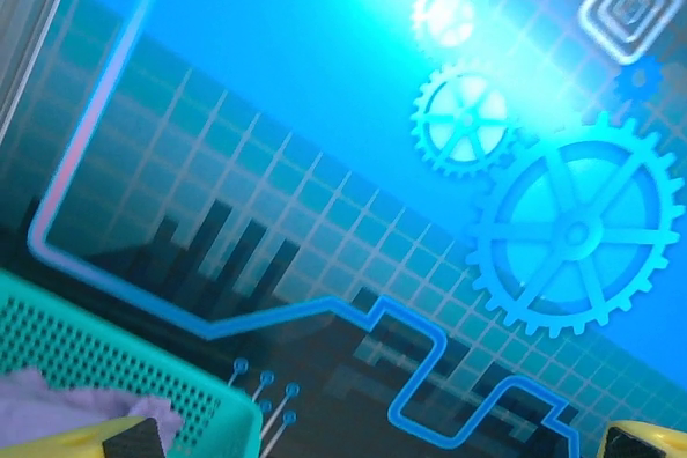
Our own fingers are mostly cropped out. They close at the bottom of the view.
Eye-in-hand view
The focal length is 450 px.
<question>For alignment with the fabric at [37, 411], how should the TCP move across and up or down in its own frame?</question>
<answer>The gripper should go 31.0 centimetres to the left and 22.2 centimetres down.</answer>
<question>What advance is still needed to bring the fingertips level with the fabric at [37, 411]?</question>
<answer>23.4 centimetres from the fingertips.</answer>
